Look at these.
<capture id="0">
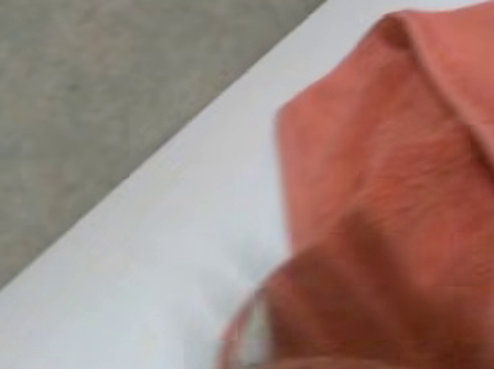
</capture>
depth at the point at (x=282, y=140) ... 45.8 cm
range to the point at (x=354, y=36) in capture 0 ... 54.5 cm
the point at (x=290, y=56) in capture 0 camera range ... 61.7 cm
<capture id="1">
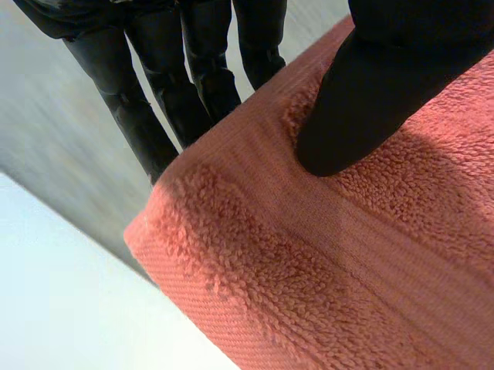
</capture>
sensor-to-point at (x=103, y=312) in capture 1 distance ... 42.3 cm
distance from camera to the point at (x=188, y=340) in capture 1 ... 50.6 cm
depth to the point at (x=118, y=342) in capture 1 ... 39.6 cm
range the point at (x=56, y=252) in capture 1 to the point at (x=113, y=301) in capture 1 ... 11.5 cm
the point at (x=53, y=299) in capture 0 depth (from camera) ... 53.5 cm
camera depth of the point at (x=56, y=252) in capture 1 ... 45.5 cm
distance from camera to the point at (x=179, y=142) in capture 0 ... 62.9 cm
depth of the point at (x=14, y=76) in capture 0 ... 59.4 cm
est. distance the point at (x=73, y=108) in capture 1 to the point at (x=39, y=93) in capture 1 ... 5.8 cm
